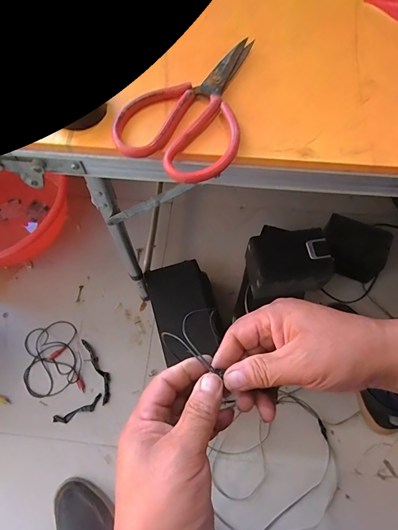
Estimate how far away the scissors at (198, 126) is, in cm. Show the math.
Edges: (113, 123), (251, 48)
Actual size across the view ≈ 15.1 cm
Size in the image = √((251 − 113)² + (123 − 48)²) = 157 px
Focal length ≈ 330 px
Depth = focal length × actual size / size in the image = 330 × 15.1 / 157 = 31.7 cm
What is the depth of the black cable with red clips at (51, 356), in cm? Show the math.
Edges: (53, 322), (52, 397)
Actual size across the view ≈ 16.6 cm
Size in the image = √((53 − 52)² + (397 − 322)²) = 75 px
Depth = focal length × actual size / size in the image = 330 × 16.6 / 75 = 73.0 cm
